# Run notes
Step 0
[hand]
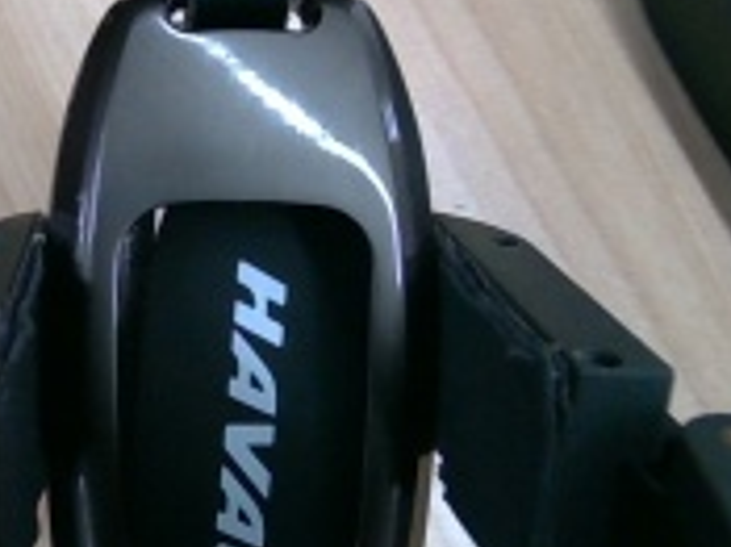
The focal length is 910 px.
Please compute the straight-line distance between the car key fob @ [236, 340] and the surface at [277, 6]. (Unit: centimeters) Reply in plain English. roughly 3.4 centimetres
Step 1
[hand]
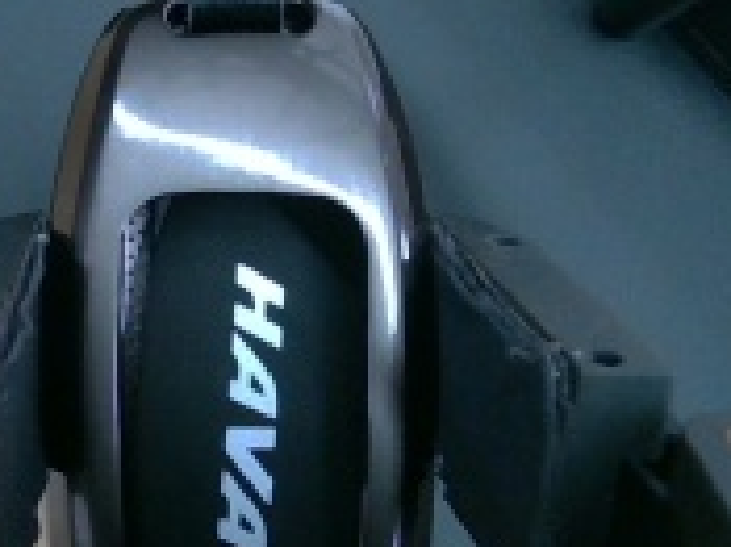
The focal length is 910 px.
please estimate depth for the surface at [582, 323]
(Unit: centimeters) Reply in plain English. 8.1 centimetres, roughly.
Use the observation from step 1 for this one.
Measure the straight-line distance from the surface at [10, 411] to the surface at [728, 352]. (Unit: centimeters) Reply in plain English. They're about 16.0 centimetres apart.
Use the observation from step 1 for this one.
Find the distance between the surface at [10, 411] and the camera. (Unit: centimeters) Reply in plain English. It's roughly 7.3 centimetres from the lens.
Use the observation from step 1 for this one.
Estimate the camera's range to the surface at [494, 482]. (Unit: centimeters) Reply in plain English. Maybe 8.4 centimetres.
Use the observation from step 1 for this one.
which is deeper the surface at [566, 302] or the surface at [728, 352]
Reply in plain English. I'd go with the surface at [728, 352].
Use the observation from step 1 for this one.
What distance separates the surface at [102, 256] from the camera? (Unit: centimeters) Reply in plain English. Its depth is about 8.7 centimetres.
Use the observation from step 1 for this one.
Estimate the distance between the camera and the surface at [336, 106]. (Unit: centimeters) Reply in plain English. Maybe 9.4 centimetres.
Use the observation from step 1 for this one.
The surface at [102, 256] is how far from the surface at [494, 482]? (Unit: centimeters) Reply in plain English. Around 4.1 centimetres, point to point.
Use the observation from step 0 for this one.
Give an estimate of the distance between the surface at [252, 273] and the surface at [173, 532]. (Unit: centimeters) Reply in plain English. That's roughly 2.7 centimetres.
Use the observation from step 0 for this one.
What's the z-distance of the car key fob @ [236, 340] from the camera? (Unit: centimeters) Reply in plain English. 8.9 centimetres.
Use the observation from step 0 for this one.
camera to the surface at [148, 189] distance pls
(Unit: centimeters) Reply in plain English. I'd estimate 8.6 centimetres.
